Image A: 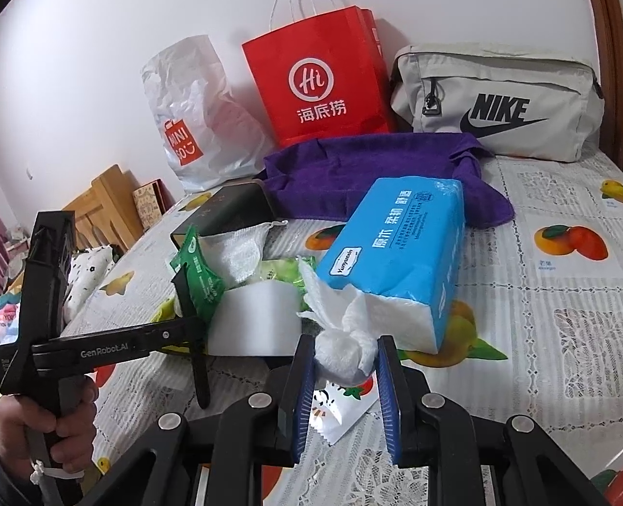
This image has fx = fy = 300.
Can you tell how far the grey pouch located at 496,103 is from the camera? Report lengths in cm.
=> About 34 centimetres.
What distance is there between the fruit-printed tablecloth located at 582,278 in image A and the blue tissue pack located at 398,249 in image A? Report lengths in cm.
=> About 17 centimetres.
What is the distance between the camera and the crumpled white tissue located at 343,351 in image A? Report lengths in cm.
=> About 11 centimetres.
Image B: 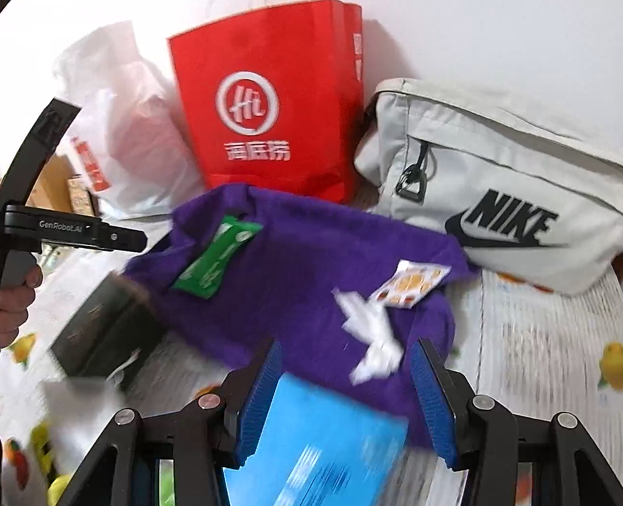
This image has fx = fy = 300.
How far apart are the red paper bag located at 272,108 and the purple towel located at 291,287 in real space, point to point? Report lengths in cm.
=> About 21 centimetres.
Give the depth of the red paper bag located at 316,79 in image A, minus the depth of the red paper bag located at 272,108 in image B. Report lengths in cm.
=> 15 centimetres.
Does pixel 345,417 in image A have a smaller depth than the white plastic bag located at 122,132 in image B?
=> Yes.
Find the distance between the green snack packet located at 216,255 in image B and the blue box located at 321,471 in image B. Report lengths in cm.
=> About 27 centimetres.
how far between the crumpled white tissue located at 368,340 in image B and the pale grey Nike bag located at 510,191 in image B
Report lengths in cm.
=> About 19 centimetres.
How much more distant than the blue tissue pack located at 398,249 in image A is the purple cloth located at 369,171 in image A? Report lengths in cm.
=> About 25 centimetres.
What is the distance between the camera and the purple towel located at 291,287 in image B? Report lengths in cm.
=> About 31 centimetres.
